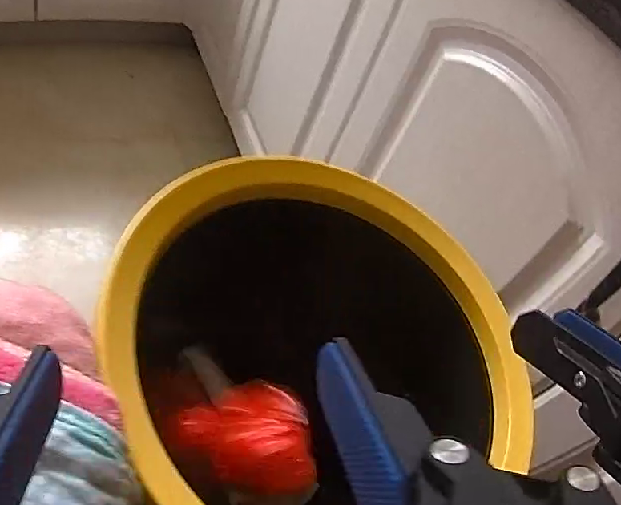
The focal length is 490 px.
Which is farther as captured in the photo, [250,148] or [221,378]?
[250,148]

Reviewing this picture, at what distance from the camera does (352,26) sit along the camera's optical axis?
0.588 meters

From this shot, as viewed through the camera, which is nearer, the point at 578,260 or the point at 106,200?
the point at 578,260

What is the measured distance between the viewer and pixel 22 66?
3.500 ft

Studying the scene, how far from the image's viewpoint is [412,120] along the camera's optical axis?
0.507 m

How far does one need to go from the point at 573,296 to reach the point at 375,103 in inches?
12.73

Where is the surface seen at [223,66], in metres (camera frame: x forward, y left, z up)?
(1.030, 0.179, 0.411)

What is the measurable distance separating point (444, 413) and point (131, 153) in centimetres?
89.6

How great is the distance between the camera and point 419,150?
19.79 inches

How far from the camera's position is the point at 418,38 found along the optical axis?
47.7 centimetres

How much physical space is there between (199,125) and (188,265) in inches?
35.98

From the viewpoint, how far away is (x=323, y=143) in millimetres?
676

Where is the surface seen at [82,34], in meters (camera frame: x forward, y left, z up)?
(1.155, 0.596, 0.605)

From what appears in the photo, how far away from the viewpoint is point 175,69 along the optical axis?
1252 mm

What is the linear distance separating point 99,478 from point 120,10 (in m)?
1.310

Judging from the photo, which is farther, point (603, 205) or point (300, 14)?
point (300, 14)

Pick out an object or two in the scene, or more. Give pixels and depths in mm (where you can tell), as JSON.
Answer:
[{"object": "yellow-rimmed bin", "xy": [497, 319], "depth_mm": 328}, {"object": "orange wrapper", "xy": [240, 435]}]

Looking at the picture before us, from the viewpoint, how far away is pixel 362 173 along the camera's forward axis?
0.596 metres
